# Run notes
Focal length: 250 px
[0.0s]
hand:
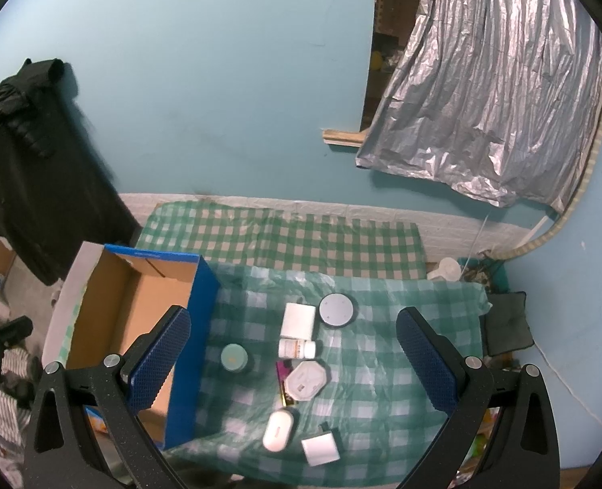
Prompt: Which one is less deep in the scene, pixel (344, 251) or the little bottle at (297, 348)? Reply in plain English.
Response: The little bottle at (297, 348), I think.

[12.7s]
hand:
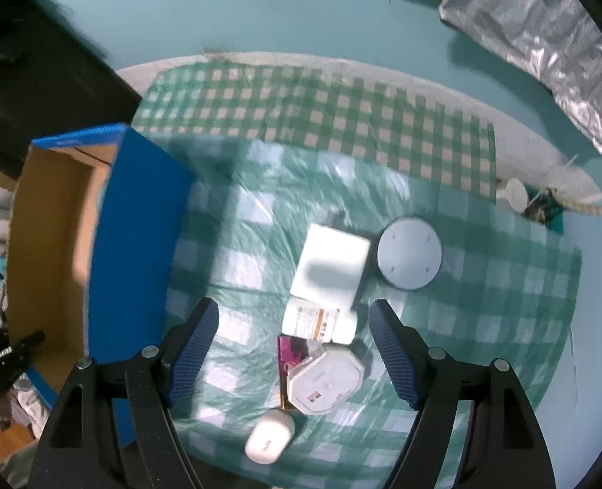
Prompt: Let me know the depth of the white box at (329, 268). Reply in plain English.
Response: 188 millimeters from the camera.

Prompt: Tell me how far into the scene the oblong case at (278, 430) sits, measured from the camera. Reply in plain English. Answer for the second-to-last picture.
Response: 291 millimeters or so.

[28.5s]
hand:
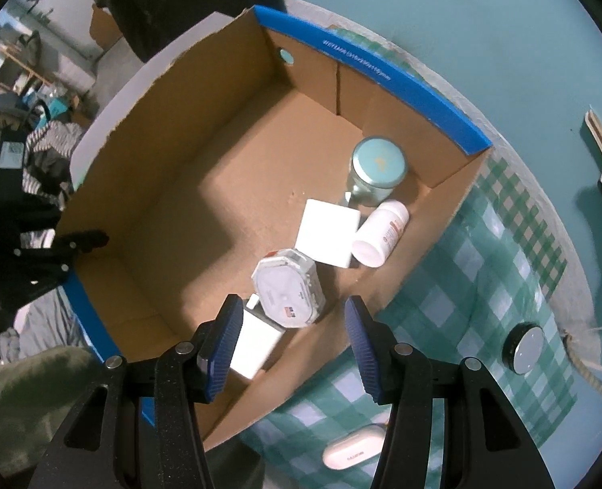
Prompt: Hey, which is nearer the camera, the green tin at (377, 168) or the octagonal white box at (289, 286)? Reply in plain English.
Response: The green tin is closest.

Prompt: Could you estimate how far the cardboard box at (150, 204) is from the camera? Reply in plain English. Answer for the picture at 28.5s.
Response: 243 millimeters, roughly.

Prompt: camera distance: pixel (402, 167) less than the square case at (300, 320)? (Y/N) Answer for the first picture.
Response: N

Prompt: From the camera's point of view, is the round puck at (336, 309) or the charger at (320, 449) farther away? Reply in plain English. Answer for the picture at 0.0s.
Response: The round puck is the farther one.

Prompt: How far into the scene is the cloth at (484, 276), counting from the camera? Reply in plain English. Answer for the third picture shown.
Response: Somewhere near 209 millimeters.

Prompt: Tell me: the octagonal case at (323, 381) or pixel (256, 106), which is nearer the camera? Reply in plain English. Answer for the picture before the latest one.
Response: The octagonal case at (323, 381), by the look of it.

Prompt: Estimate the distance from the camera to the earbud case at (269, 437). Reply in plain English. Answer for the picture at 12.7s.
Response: 182 millimeters from the camera.

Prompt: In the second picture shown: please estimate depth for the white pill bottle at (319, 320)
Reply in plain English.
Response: Depth: 183 millimeters.

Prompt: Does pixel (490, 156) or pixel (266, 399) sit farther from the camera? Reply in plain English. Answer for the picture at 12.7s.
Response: Pixel (490, 156), it's more distant.

